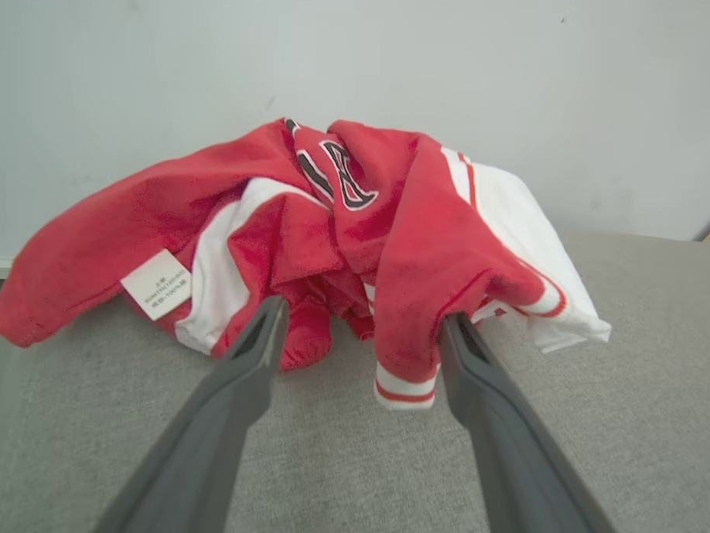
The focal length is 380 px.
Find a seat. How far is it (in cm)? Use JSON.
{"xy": [644, 409], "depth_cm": 21.1}
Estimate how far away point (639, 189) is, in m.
0.78
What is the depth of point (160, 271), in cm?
17.7
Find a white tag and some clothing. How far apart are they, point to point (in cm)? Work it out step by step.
White tag: at (157, 284), depth ≈ 17.4 cm
Clothing: at (351, 231), depth ≈ 15.7 cm
Difference across the image ≈ 9.3 cm
Depth difference = 17.4 - 15.7 = 1.7 cm
Distance = √(difference across the image² + depth difference²) = √(9.3² + 1.7²) = 9.5 cm
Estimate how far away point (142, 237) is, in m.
0.18
